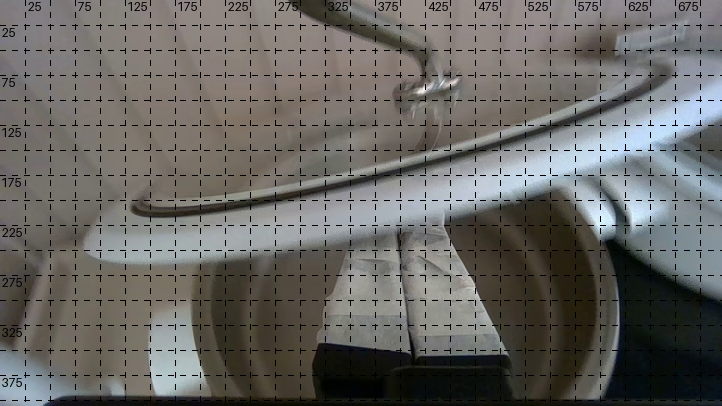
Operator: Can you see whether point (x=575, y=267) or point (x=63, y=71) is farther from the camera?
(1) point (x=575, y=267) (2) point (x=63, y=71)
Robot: (2) point (x=63, y=71)
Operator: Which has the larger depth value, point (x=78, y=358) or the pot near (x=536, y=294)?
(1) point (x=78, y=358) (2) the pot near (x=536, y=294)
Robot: (1) point (x=78, y=358)
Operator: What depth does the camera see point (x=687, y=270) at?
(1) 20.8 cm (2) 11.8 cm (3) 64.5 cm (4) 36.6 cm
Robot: (4) 36.6 cm
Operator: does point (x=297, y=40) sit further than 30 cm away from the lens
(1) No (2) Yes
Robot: (2) Yes
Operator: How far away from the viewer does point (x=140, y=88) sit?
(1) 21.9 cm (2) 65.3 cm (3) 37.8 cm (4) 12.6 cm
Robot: (3) 37.8 cm
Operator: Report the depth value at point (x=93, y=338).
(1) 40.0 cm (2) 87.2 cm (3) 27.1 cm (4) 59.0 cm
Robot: (1) 40.0 cm
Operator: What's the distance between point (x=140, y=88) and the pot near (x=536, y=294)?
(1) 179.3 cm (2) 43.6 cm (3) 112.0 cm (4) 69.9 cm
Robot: (2) 43.6 cm
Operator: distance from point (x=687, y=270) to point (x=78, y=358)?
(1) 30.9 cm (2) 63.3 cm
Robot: (2) 63.3 cm
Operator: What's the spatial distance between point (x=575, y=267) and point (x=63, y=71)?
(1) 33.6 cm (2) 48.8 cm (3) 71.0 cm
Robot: (2) 48.8 cm
